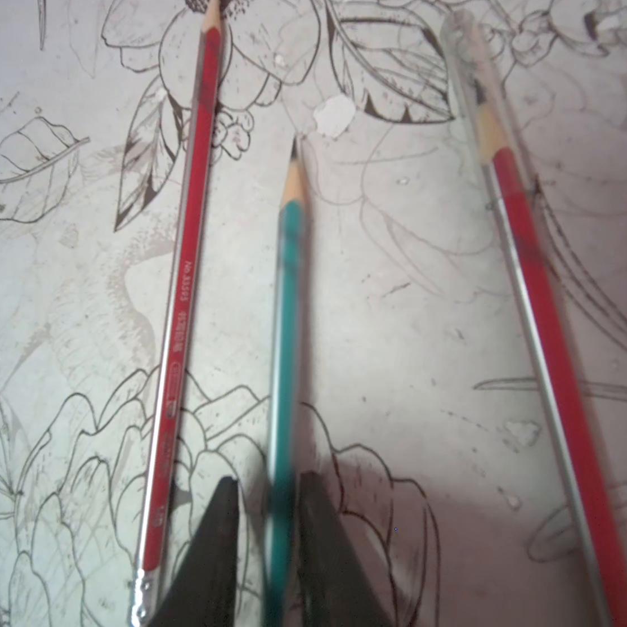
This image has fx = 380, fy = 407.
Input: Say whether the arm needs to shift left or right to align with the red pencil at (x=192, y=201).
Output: left
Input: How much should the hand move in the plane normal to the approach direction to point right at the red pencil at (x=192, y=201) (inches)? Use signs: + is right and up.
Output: -0.9, 2.3
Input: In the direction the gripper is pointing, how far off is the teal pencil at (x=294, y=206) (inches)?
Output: 1.5
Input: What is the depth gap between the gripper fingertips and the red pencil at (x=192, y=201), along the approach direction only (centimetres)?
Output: 5.0
